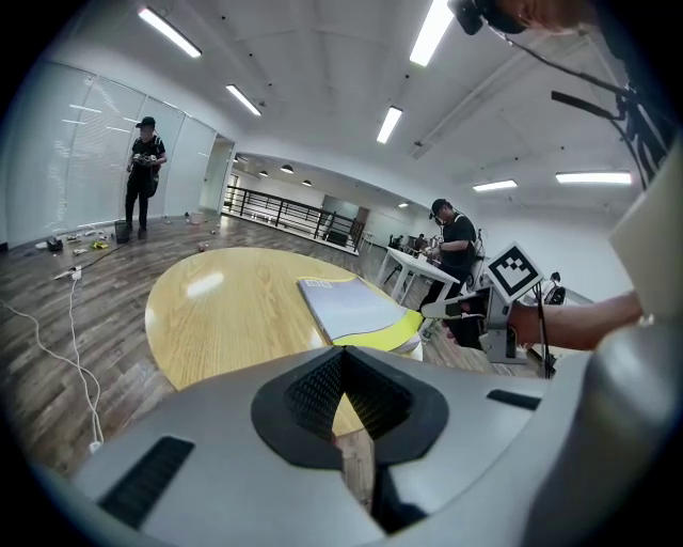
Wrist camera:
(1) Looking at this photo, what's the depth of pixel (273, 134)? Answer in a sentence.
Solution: The distance between the lens and pixel (273, 134) is 146.6 in.
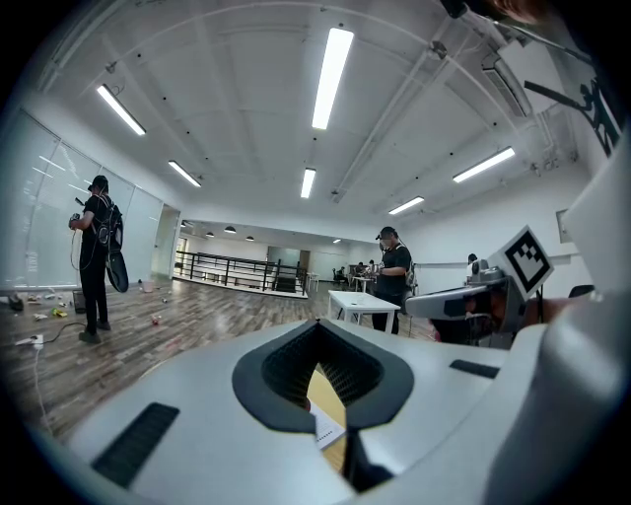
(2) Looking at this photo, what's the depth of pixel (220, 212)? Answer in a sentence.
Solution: The distance between the lens and pixel (220, 212) is 173.2 in.
